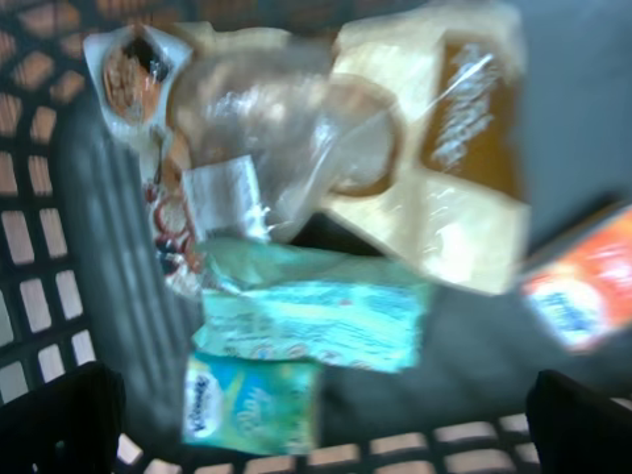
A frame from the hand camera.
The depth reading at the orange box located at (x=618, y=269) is 0.221 meters.
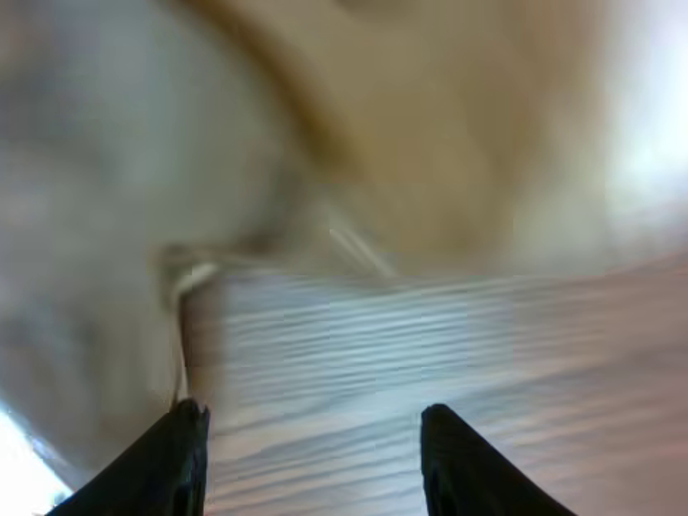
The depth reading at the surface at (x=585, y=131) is 0.102 meters.
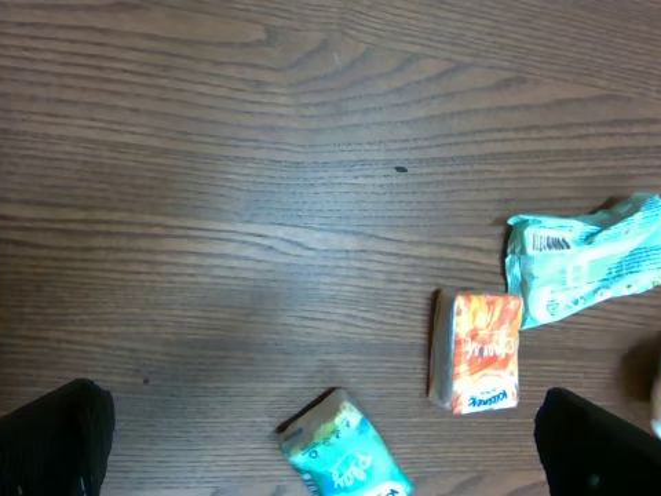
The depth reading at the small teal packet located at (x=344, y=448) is 0.253 meters.
